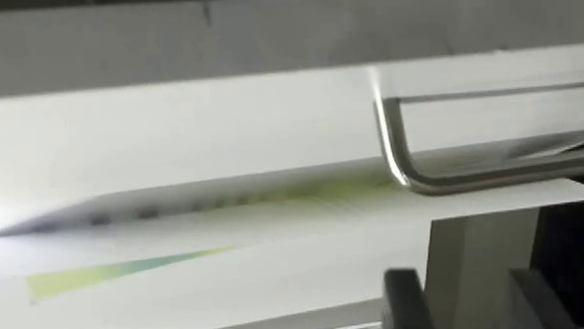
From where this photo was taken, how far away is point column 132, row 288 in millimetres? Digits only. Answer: 556
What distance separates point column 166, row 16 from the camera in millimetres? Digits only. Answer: 166
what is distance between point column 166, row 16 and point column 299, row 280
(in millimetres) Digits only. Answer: 446
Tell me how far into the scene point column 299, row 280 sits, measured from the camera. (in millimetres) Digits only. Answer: 591
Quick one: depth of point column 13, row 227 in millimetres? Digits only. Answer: 344
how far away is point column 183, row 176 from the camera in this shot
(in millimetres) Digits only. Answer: 289
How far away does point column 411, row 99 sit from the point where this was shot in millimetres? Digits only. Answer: 222
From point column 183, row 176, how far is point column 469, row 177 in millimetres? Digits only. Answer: 118
